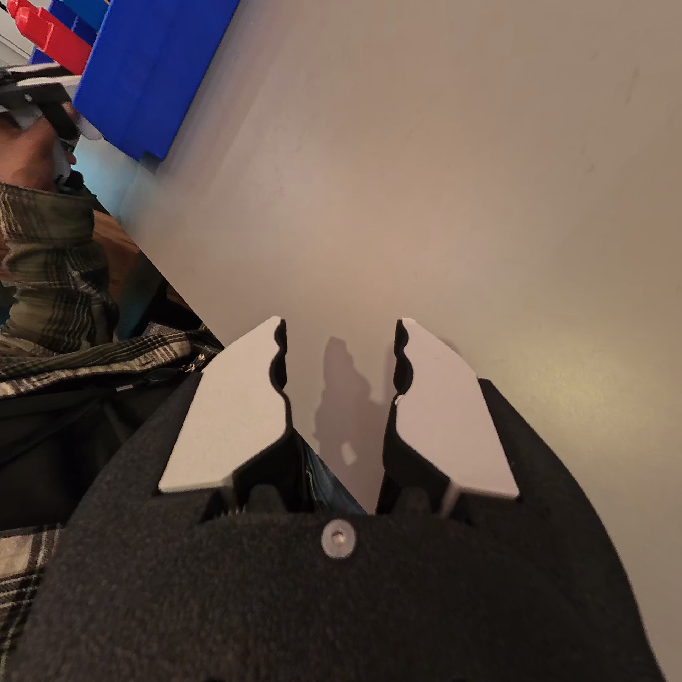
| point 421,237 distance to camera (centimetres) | 21.9 |
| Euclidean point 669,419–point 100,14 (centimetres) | 64.4 |
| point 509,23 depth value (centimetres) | 20.6 |
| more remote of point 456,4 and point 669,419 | point 456,4 |
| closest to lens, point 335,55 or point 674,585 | point 674,585 |
